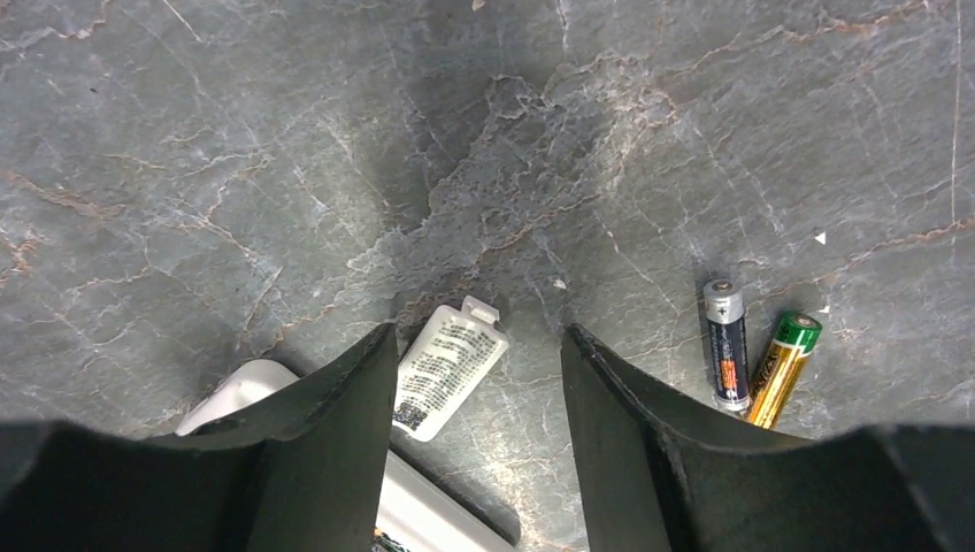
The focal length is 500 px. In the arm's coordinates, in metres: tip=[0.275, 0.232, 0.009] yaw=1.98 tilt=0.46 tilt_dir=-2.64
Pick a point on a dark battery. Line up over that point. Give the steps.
Dark battery: at (722, 293)
Spot straight below the gripper: (479, 333)
Error right in the image ≈ 0.066 m
Error up in the image ≈ 0.017 m
Image right, in the arm's axes = (cos(yaw), sin(yaw)) = (cos(1.98), sin(1.98)) = (-0.398, 0.917)
Image up, in the arm's axes = (-sin(yaw), cos(yaw)) = (-0.917, -0.398)
Move = error right * image right + error up * image up = 0.066 * (-0.398, 0.917) + 0.017 * (-0.917, -0.398) = (-0.042, 0.054) m
New position = tip + move = (0.275, 0.232) + (-0.042, 0.054) = (0.233, 0.286) m
Length of the move = sqrt((-0.042)^2 + 0.054^2) = 0.068 m
Lined up before the move (within 0.02 m)? 0.068 >= 0.02, so no
